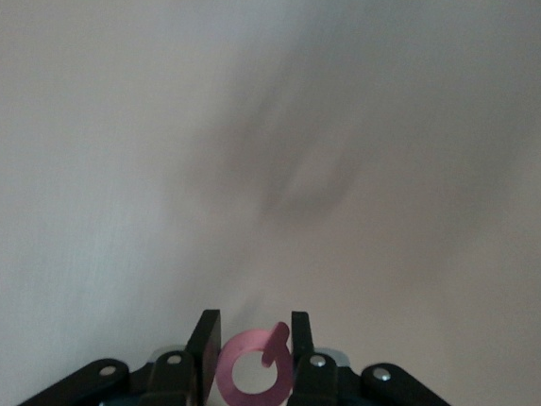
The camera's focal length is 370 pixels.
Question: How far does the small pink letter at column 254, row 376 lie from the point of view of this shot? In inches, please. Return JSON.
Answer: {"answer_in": 10.0}

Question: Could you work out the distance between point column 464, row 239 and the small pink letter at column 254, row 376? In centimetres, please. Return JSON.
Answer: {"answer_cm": 17.4}

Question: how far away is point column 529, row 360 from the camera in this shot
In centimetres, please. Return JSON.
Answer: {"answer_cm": 28.3}

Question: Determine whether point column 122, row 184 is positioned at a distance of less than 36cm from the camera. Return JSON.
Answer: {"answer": true}

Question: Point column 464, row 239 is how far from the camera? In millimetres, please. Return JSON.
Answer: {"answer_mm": 250}

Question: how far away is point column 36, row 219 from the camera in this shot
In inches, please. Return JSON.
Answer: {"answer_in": 8.3}

